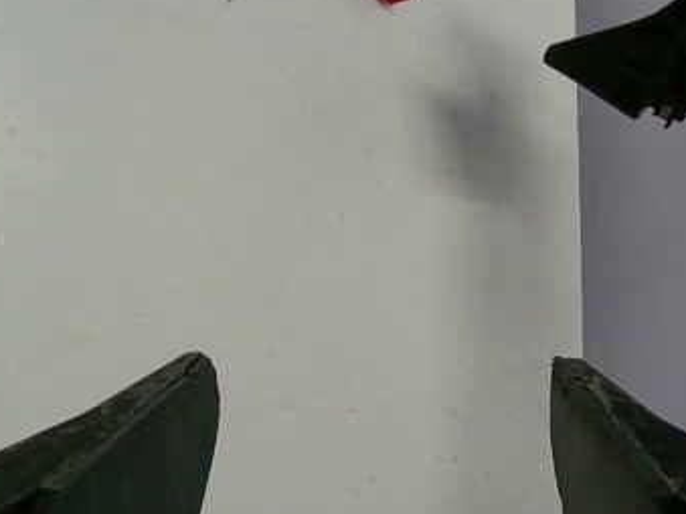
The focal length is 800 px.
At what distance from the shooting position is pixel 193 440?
0.442 feet

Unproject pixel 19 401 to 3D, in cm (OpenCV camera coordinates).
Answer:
(-14.5, 6.6, 36.8)

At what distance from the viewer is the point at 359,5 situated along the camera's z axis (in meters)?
0.555

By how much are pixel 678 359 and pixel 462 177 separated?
12.84 inches

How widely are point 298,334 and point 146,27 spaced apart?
197 millimetres

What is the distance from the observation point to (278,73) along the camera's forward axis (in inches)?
19.55

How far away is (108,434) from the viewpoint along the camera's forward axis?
0.338 feet

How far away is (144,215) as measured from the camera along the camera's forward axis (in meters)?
0.422

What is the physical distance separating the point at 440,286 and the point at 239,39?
0.243m

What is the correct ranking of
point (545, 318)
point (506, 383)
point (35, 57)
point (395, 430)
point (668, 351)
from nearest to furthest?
point (35, 57) → point (395, 430) → point (506, 383) → point (545, 318) → point (668, 351)

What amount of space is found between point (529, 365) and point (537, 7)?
338mm

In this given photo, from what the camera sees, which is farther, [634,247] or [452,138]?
[634,247]

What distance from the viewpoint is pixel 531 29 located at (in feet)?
2.428

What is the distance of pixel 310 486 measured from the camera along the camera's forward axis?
49.9 centimetres

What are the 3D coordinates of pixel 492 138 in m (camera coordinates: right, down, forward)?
(0.129, -0.101, 0.677)

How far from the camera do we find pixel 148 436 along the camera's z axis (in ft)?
0.368

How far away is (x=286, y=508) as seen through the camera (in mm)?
483

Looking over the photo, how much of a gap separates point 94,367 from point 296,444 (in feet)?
0.481

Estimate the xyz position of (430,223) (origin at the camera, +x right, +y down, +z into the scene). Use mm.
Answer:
(67, -25, 605)

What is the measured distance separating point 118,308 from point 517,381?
1.299ft

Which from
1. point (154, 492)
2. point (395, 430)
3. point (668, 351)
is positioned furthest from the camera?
point (668, 351)

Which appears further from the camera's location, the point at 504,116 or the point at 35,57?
the point at 504,116

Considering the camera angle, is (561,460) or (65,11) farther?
(65,11)
